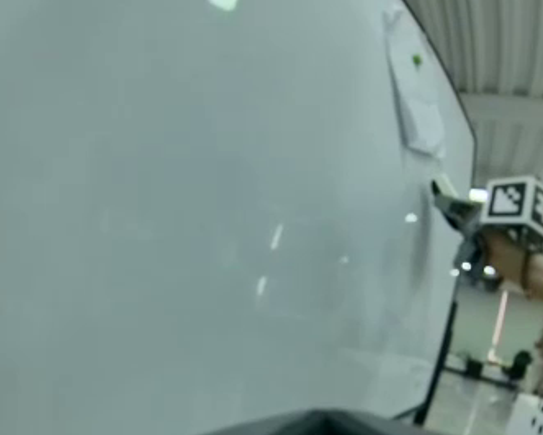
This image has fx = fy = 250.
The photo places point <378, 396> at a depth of 0.338m.
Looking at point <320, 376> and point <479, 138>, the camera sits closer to point <320, 376>.
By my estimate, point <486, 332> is 3.462m from the camera.
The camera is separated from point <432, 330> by 0.470m.
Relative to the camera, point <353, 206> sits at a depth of 0.311m.
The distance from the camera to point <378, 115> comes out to 0.354m.
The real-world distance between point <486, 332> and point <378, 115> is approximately 5.722m.
